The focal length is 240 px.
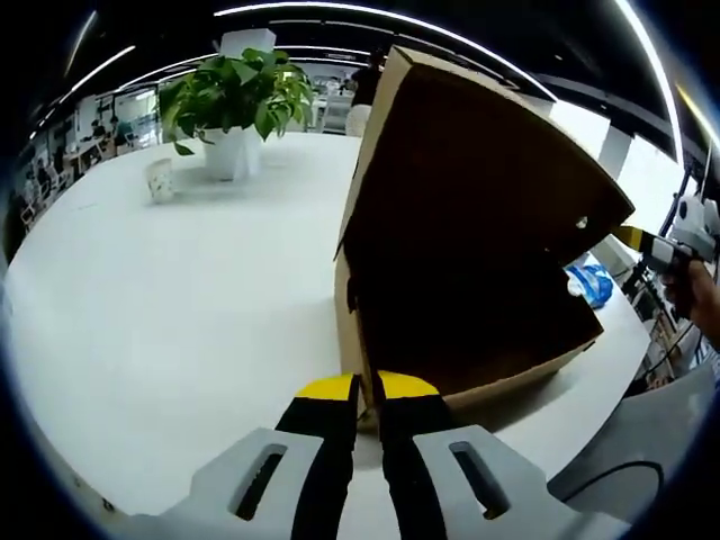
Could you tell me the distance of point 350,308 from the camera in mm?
147

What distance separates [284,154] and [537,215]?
663 millimetres

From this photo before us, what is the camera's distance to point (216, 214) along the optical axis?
1.128 feet

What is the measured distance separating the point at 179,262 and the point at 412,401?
1.081 feet

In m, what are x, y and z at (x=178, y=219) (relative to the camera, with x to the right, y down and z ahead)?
(-0.336, -0.085, 0.315)

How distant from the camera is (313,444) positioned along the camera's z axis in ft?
0.177

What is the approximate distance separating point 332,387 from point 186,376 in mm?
172

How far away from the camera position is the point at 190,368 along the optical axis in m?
0.163

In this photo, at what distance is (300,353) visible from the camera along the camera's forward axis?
0.206 meters

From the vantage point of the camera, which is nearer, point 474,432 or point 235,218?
point 474,432

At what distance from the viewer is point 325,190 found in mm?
467

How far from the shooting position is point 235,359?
18.5 cm

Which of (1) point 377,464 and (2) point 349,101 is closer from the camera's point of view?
(1) point 377,464

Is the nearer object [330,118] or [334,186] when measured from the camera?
[334,186]

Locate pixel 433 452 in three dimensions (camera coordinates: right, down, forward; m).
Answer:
(0.018, 0.051, 0.049)

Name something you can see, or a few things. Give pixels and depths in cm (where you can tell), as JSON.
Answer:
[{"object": "white table", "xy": [169, 304], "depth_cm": 20.3}, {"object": "brown cardboard shoe box", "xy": [473, 360], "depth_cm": 21.2}, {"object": "potted plant", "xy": [231, 96], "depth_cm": 28.5}, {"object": "small cup", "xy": [161, 178]}]

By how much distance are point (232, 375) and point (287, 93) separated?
1.725 ft

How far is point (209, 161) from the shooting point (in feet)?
1.320
